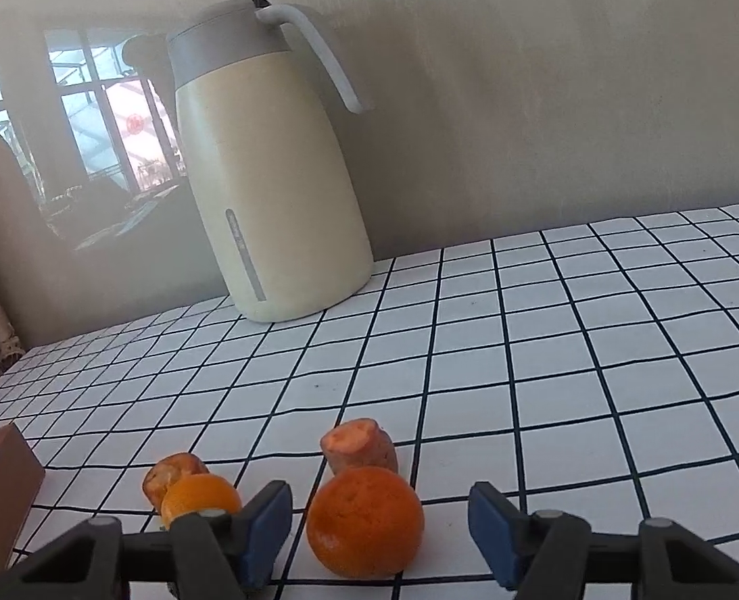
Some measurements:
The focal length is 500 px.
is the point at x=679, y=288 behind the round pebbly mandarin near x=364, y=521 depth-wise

Yes

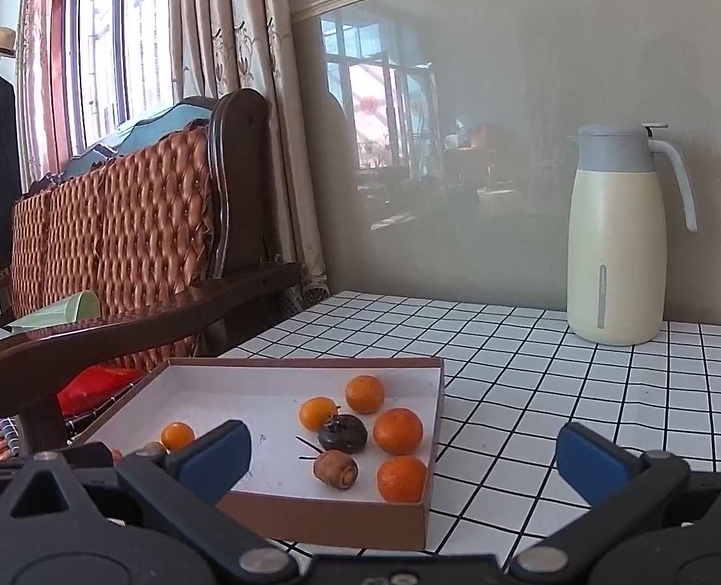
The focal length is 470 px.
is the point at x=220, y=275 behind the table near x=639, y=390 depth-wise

Yes

